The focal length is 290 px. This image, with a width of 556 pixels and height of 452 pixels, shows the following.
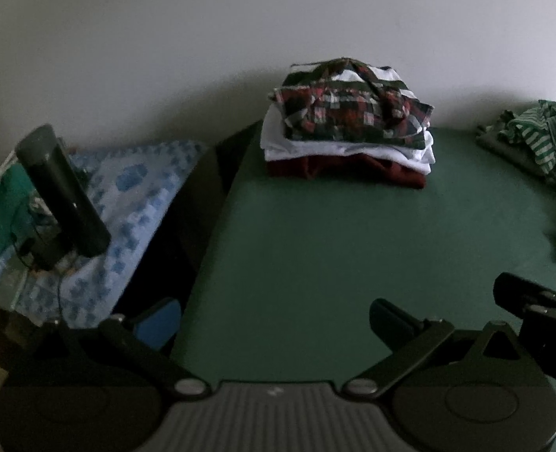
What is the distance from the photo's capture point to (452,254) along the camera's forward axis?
12.54 inches

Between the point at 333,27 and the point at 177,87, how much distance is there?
0.340m

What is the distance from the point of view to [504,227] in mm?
339

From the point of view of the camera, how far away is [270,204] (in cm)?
40.0

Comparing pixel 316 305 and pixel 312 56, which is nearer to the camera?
pixel 316 305

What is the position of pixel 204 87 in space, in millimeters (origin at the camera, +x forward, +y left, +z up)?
(546, 152, 286)

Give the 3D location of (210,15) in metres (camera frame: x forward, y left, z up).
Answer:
(0.433, 0.126, 0.393)

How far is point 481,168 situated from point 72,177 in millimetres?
657

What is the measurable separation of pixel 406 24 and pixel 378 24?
56mm

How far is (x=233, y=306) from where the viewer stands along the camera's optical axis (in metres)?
0.297

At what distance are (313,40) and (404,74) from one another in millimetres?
189

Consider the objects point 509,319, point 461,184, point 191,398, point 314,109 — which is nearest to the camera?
point 191,398

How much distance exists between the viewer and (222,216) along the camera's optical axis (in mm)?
397

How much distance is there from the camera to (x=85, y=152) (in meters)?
0.677

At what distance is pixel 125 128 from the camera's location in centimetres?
62.3

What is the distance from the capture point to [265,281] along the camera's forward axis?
0.317 m

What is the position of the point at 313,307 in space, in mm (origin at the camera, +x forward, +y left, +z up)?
(289, -36, -83)

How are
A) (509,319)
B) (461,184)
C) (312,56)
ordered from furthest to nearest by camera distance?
(312,56) → (461,184) → (509,319)

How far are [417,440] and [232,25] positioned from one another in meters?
0.592

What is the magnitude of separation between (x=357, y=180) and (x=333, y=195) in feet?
0.174

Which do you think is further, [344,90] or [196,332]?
[344,90]

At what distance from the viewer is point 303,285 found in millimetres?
309

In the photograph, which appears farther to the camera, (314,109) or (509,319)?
(314,109)
